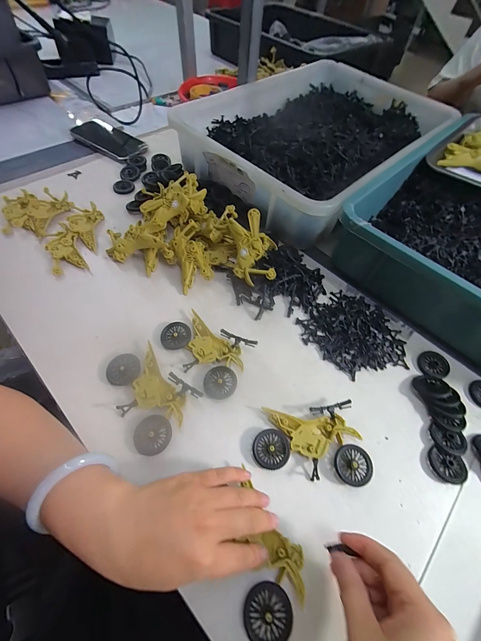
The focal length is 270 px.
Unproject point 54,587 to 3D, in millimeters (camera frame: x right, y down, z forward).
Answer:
(-184, 265, 266)

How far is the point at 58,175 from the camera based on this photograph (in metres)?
0.502

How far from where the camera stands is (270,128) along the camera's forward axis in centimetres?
49.8

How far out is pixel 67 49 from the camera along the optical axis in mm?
717

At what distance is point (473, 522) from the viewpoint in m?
0.259

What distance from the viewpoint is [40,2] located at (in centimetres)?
100.8

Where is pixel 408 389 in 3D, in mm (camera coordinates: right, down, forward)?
(207, 85, 331)

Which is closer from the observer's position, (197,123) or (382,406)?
(382,406)

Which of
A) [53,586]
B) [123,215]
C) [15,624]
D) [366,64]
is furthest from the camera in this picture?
[366,64]

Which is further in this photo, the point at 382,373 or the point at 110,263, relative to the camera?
the point at 110,263

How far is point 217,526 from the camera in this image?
19.8cm

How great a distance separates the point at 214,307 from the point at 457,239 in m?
0.395

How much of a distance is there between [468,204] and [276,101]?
1.481 ft

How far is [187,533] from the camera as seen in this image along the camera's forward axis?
190 millimetres

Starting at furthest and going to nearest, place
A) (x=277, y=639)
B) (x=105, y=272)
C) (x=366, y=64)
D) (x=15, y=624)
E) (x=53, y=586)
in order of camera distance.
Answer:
(x=366, y=64) → (x=105, y=272) → (x=53, y=586) → (x=15, y=624) → (x=277, y=639)

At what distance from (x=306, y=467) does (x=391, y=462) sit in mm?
93

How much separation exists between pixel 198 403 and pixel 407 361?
0.273m

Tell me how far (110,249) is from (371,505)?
45.1 centimetres

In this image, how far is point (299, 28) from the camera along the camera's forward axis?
0.918 metres

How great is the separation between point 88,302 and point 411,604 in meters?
0.422

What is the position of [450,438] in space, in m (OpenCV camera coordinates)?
(0.231, 0.130, 0.296)

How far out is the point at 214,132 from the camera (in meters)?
0.534

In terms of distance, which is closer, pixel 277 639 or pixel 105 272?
pixel 277 639
